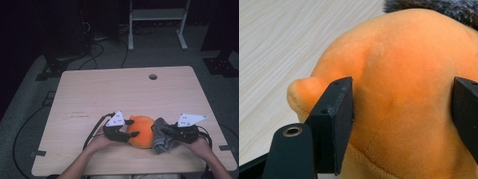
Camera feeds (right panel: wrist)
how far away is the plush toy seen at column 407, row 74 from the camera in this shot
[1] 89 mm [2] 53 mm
[1]
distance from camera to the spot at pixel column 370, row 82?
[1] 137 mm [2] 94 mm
[2]
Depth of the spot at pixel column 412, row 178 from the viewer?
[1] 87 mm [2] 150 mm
[1]
